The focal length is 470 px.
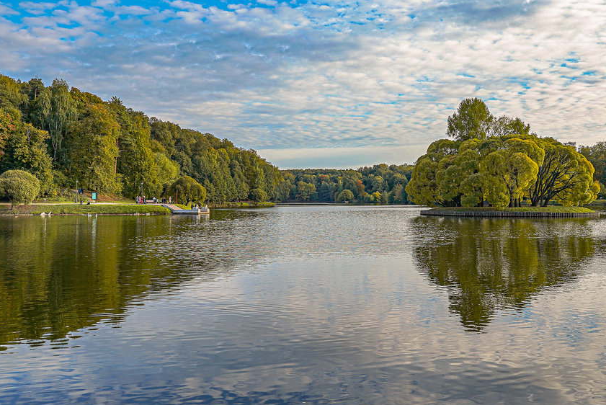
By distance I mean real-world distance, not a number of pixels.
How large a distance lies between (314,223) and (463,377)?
4848cm

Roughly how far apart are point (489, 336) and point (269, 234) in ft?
97.7

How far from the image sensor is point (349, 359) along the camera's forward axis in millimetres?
8845

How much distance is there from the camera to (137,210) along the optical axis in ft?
258

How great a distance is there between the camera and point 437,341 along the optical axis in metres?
9.85

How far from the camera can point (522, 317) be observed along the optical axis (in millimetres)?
11802

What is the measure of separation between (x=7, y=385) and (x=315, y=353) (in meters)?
5.13

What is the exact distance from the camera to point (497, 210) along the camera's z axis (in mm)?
67475

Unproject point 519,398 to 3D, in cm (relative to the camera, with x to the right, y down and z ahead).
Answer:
(323, 292, 709)

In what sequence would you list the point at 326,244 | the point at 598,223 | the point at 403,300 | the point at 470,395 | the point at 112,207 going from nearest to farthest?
the point at 470,395
the point at 403,300
the point at 326,244
the point at 598,223
the point at 112,207

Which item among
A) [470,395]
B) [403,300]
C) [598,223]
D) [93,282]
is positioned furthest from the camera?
[598,223]

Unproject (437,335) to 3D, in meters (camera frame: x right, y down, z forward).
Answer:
(2.93, 2.89, 10.32)

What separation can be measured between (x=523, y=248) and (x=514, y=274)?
10533 mm

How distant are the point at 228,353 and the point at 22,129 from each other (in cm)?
8243

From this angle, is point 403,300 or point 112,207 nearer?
point 403,300

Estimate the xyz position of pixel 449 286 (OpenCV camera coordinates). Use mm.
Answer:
(4971, 2846, 16057)

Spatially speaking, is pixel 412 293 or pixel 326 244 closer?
pixel 412 293

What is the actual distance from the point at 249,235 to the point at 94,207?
4668 centimetres

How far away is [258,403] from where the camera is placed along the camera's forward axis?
22.8 feet

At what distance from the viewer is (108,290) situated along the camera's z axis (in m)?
15.4

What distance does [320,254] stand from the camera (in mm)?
25334

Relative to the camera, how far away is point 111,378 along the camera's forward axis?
7909mm

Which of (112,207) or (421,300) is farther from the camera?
(112,207)
